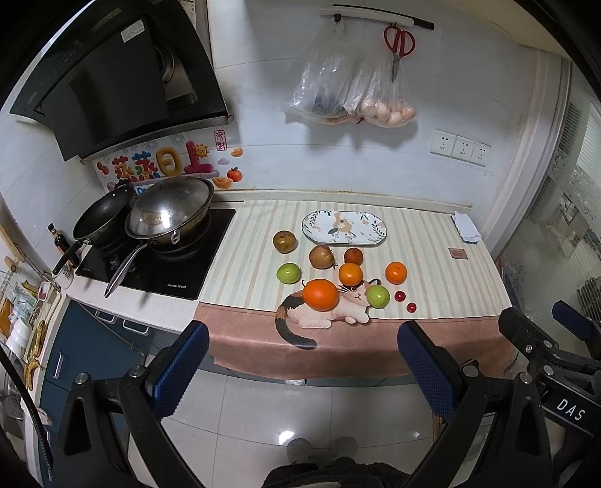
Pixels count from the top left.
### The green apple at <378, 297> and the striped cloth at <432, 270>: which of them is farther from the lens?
The striped cloth.

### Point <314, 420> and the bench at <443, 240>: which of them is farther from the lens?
Point <314, 420>.

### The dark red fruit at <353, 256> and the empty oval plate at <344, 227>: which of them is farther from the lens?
The empty oval plate.

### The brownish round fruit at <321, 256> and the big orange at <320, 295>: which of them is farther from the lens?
The brownish round fruit.

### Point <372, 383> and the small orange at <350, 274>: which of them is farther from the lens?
Point <372, 383>.

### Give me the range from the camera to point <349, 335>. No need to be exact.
51 cm.

